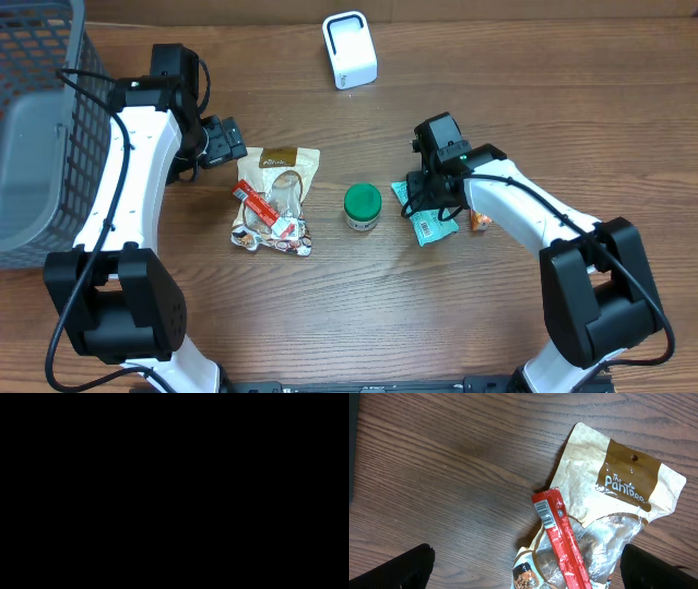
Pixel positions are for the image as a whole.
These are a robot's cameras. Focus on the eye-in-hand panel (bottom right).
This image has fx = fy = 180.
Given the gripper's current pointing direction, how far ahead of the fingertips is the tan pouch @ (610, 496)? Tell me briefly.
3.9in.
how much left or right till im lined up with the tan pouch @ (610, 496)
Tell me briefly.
That's 3.7in to the right.
